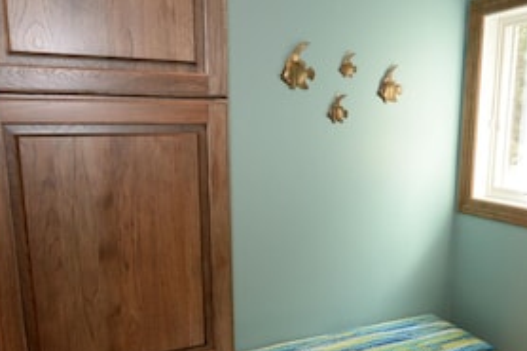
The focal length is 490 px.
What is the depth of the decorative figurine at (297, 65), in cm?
196.4
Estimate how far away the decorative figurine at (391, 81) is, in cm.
219.3
